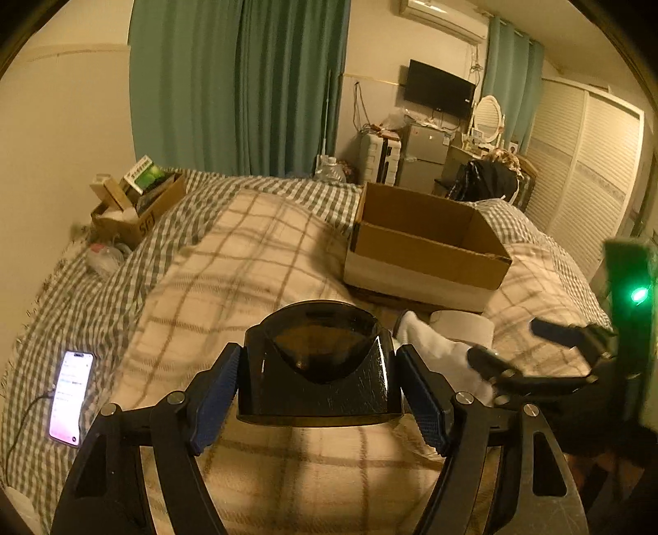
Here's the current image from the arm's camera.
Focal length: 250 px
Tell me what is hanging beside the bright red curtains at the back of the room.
The curtains are green, not red.
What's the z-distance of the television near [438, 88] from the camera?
65.1 inches or so.
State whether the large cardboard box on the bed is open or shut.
The large cardboard box is open at the top.
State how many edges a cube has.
A cube has twelve edges.
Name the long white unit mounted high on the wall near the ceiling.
An air conditioner
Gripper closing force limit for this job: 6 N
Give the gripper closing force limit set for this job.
6 N
